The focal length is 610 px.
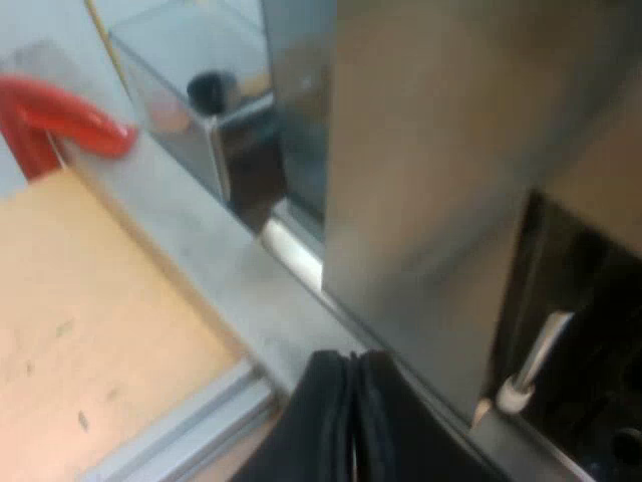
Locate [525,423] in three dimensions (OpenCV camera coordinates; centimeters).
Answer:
(9.9, 8.4, 30.8)

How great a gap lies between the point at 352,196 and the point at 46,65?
13.37 inches

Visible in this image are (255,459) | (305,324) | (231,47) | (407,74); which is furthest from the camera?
(231,47)

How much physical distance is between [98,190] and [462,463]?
16.50 inches

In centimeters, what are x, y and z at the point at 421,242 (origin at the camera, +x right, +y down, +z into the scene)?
(4.0, -0.6, 26.0)

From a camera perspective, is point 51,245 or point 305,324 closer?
point 305,324

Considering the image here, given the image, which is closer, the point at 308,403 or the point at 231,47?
the point at 308,403

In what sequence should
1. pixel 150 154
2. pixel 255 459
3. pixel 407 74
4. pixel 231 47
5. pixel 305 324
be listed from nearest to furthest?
pixel 255 459, pixel 407 74, pixel 305 324, pixel 231 47, pixel 150 154

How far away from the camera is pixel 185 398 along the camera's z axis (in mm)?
375

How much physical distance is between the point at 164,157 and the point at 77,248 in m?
0.09

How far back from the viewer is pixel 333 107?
0.26 m

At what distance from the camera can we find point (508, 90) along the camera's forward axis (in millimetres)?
181

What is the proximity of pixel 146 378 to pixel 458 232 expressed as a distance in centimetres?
23.8

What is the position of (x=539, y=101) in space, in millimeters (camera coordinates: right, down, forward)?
(60, -44, 174)

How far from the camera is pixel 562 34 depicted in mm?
158

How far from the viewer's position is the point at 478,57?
0.18 metres

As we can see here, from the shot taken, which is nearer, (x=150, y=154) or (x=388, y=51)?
(x=388, y=51)

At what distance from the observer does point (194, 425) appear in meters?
0.34

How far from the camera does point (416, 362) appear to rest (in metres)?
0.33

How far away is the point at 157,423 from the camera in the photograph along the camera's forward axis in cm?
33.6

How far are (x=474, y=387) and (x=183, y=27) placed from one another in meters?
0.29

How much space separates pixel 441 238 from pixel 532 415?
0.400 feet

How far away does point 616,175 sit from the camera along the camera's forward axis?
16.6 centimetres
